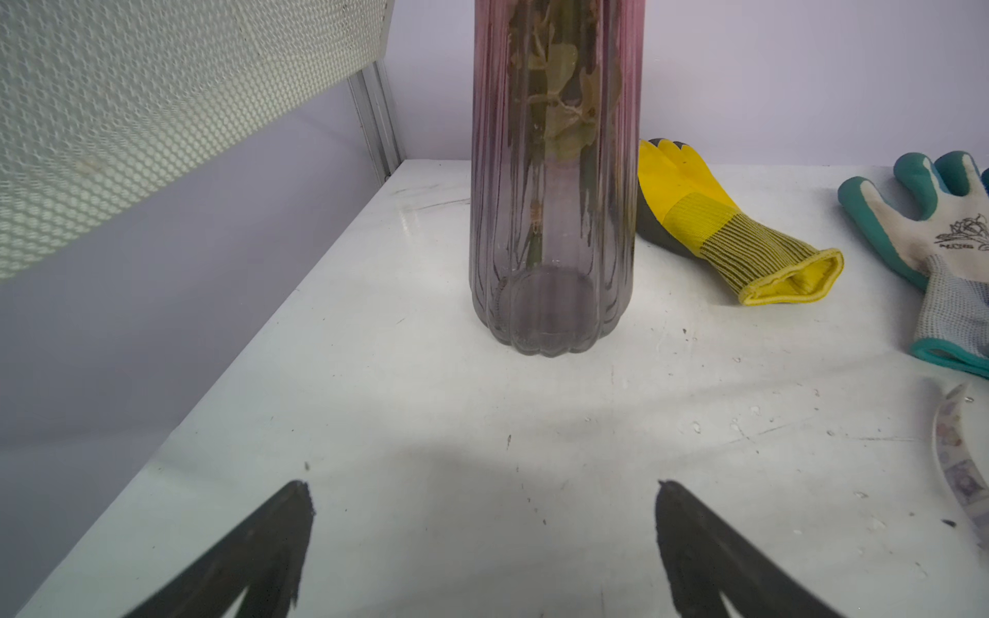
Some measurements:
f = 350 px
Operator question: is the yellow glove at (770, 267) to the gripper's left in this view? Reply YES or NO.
NO.
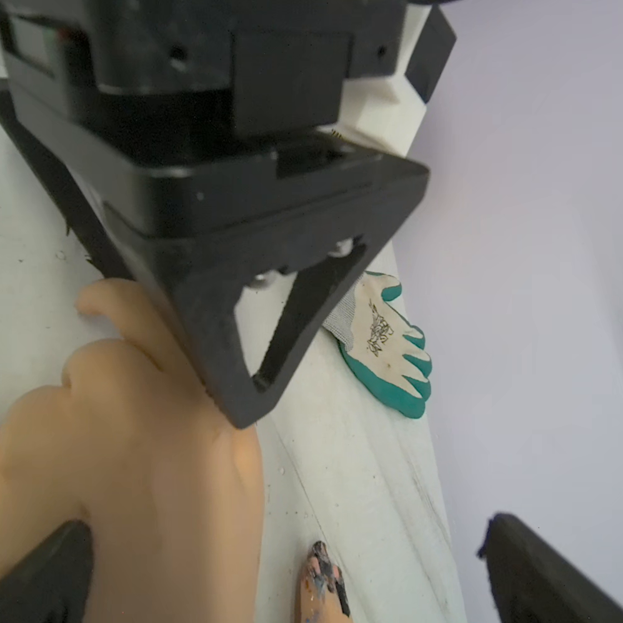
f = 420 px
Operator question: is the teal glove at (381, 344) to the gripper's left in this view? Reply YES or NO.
NO.
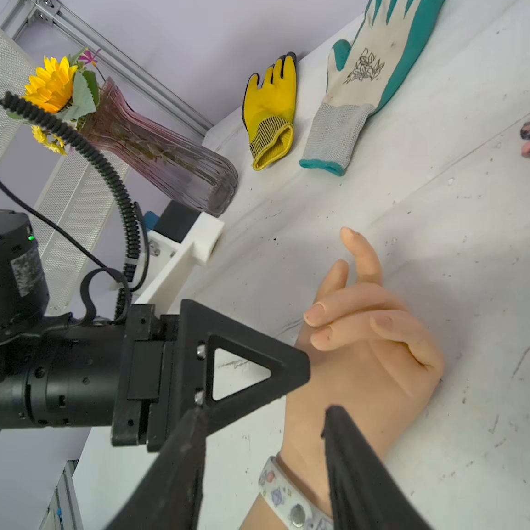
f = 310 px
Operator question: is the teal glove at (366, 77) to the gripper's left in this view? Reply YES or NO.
NO.
